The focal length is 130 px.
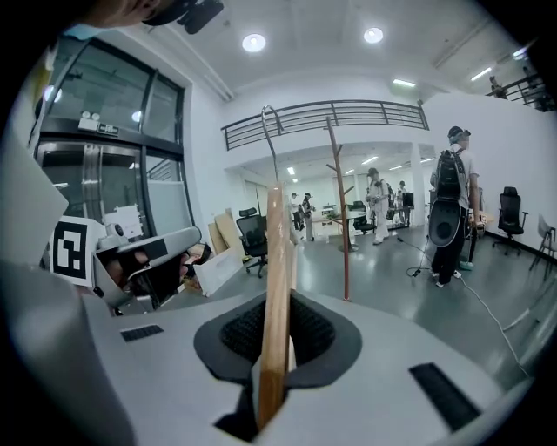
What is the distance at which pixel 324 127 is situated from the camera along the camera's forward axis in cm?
325.0

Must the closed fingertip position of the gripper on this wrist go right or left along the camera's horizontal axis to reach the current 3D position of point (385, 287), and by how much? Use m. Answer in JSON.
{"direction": "right", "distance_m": 1.454}

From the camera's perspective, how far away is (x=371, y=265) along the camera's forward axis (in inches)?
82.44

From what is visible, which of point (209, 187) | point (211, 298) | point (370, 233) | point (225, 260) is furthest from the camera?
point (370, 233)

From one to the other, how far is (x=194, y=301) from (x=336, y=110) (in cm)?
590.8

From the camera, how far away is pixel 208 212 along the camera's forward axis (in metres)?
2.963

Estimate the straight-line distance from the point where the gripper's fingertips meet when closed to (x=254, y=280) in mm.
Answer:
2471

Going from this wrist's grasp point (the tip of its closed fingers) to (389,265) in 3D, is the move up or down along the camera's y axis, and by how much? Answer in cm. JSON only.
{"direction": "down", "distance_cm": 67.4}

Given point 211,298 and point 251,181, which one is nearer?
point 211,298

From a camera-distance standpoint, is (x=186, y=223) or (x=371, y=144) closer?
(x=186, y=223)

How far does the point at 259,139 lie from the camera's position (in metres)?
3.551

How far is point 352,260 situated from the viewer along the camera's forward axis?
2.442 m

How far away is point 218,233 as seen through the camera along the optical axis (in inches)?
123.25

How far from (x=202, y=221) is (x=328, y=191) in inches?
273.42

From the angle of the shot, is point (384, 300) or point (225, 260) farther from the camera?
point (225, 260)

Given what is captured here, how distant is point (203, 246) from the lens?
7.374 ft

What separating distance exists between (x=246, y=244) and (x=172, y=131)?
3.417 meters

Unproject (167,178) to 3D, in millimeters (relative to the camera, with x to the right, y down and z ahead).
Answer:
(-2559, -1038, 2323)

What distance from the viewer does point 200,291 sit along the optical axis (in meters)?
2.064

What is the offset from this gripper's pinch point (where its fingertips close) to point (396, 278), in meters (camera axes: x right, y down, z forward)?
(1.747, 0.765, 1.446)

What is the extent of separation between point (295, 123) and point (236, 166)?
7.445 ft

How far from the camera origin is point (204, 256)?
87.86 inches

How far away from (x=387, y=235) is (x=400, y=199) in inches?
81.79

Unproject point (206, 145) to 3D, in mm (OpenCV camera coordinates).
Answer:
(-2020, -2136, 2958)

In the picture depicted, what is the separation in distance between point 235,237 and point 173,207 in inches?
67.24

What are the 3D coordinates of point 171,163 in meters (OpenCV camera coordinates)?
(-2.590, -1.430, 2.388)

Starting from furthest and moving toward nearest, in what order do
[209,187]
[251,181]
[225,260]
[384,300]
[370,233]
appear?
[251,181]
[370,233]
[209,187]
[225,260]
[384,300]
